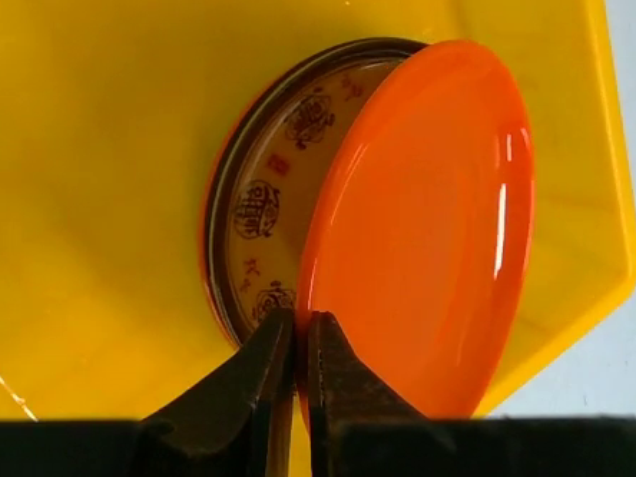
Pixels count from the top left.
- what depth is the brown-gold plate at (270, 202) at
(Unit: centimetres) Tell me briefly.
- I'd estimate 19.4 centimeters.
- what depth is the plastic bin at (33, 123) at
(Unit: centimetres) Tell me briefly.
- I'd estimate 19.5 centimeters.
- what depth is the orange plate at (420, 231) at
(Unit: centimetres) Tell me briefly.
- I'd estimate 18.6 centimeters.
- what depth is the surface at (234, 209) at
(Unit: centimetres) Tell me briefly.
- I'd estimate 19.3 centimeters.
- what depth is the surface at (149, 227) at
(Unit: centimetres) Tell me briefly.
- I'd estimate 22.1 centimeters.
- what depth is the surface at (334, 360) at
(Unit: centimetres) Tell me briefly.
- I'd estimate 10.4 centimeters.
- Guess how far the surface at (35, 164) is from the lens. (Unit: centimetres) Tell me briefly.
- It's roughly 19.8 centimeters from the lens.
